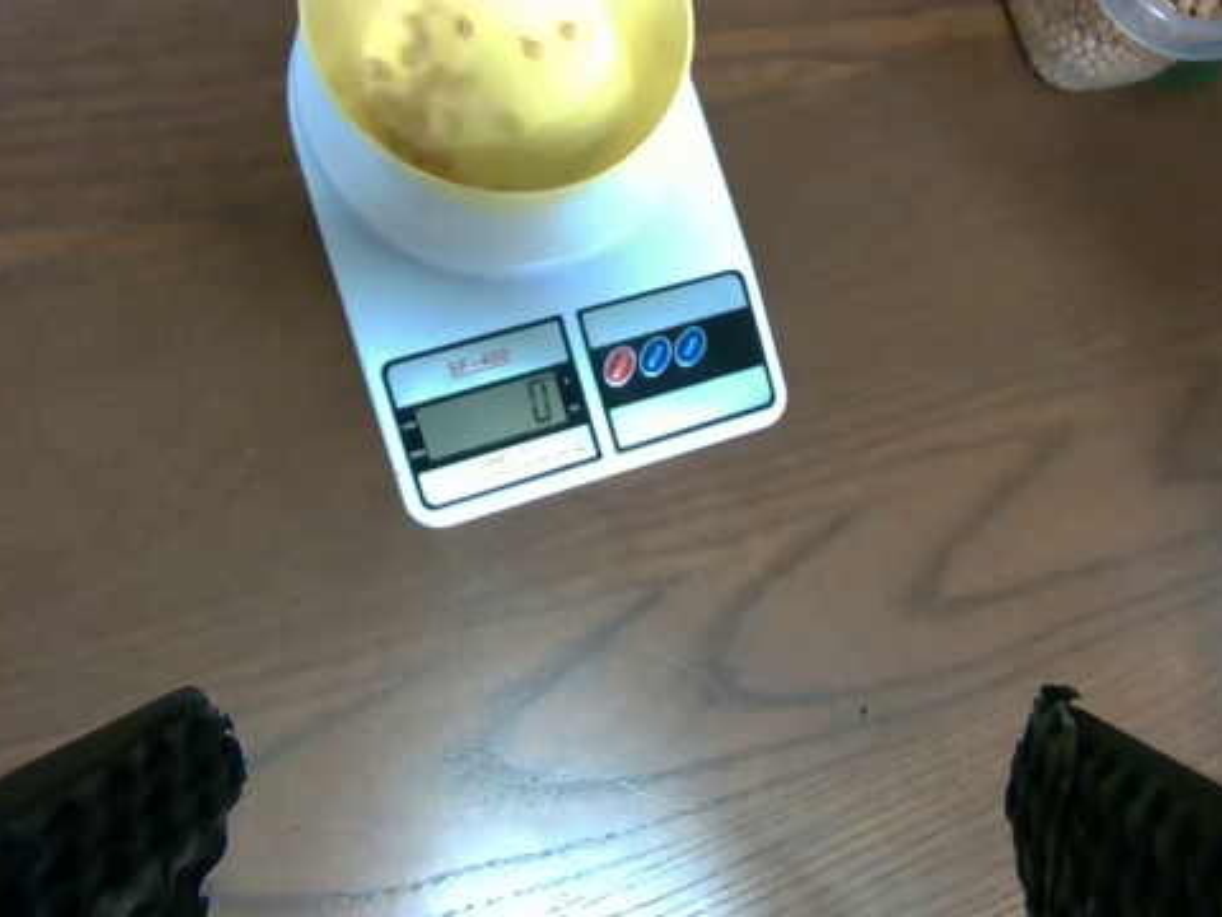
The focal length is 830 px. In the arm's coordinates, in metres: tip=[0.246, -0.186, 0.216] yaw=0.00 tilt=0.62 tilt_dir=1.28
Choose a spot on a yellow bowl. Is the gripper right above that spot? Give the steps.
Yellow bowl: pixel (510, 92)
Going straight down, the gripper lands at: (509, 626)
Error right in the picture: about -0.009 m
Error up in the picture: about 0.187 m
Picture right, in the arm's axes = (cos(yaw), sin(yaw)) = (cos(0.00), sin(0.00)) = (1.000, 0.000)
Picture up, in the arm's axes = (-sin(yaw), cos(yaw)) = (0.000, 1.000)
Move = error right * picture right + error up * picture up = -0.009 * (1.000, 0.000) + 0.187 * (0.000, 1.000) = (-0.009, 0.187) m
New position = tip + move = (0.246, -0.186) + (-0.009, 0.187) = (0.237, 0.001) m
Length of the move = sqrt((-0.009)^2 + 0.187^2) = 0.187 m
Lined up (within 0.02 m)? 0.187 >= 0.02, so no
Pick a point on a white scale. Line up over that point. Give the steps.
White scale: pixel (566, 342)
Going straight down, the gripper lands at: (509, 626)
Error right in the picture: about 0.016 m
Error up in the picture: about 0.105 m
Picture right, in the arm's axes = (cos(yaw), sin(yaw)) = (cos(0.00), sin(0.00)) = (1.000, 0.000)
Picture up, in the arm's axes = (-sin(yaw), cos(yaw)) = (0.000, 1.000)
Move = error right * picture right + error up * picture up = 0.016 * (1.000, 0.000) + 0.105 * (0.000, 1.000) = (0.016, 0.105) m
New position = tip + move = (0.246, -0.186) + (0.016, 0.105) = (0.262, -0.081) m
Length of the move = sqrt(0.016^2 + 0.105^2) = 0.106 m
Lined up before the move (within 0.02 m)? 0.106 >= 0.02, so no
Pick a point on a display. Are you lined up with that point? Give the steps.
Display: pixel (510, 408)
Going straight down, the gripper lands at: (509, 626)
Error right in the picture: about -0.004 m
Error up in the picture: about 0.079 m
Picture right, in the arm's axes = (cos(yaw), sin(yaw)) = (cos(0.00), sin(0.00)) = (1.000, 0.000)
Picture up, in the arm's axes = (-sin(yaw), cos(yaw)) = (0.000, 1.000)
Move = error right * picture right + error up * picture up = -0.004 * (1.000, 0.000) + 0.079 * (0.000, 1.000) = (-0.004, 0.079) m
New position = tip + move = (0.246, -0.186) + (-0.004, 0.079) = (0.242, -0.107) m
Length of the move = sqrt((-0.004)^2 + 0.079^2) = 0.079 m
Lined up (within 0.02 m)? 0.079 >= 0.02, so no
